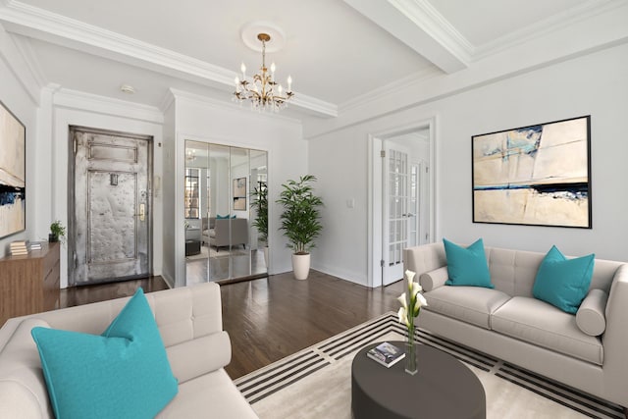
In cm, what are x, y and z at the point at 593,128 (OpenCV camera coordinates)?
(237, -69, 243)

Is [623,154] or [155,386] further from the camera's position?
[623,154]

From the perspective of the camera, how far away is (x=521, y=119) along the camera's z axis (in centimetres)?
280

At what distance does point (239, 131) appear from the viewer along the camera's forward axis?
4555mm

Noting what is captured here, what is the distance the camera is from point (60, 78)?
354 centimetres

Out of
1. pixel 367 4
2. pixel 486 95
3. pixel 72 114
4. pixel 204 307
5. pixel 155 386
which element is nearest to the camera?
pixel 155 386

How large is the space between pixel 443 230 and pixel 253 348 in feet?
8.09

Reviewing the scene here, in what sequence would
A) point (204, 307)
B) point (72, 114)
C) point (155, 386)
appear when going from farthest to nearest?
point (72, 114) > point (204, 307) > point (155, 386)

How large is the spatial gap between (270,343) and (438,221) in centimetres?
234

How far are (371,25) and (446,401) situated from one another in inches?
111

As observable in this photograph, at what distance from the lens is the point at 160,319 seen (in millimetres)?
1400

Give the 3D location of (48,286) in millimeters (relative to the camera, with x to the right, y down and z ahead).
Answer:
(-2536, 731, 2730)

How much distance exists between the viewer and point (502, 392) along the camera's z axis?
6.16 ft

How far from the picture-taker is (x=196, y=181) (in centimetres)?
417

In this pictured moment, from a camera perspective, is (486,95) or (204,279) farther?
(204,279)

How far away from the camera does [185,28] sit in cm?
259

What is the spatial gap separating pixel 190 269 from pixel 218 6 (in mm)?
3275

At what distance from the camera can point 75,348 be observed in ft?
2.96

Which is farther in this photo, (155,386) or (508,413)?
(508,413)

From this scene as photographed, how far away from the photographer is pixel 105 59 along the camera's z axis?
309 centimetres

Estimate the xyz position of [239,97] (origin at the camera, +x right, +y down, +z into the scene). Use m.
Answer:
(-0.73, -1.10, 2.80)

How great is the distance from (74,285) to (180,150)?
2615mm

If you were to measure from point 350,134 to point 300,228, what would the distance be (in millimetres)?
1704
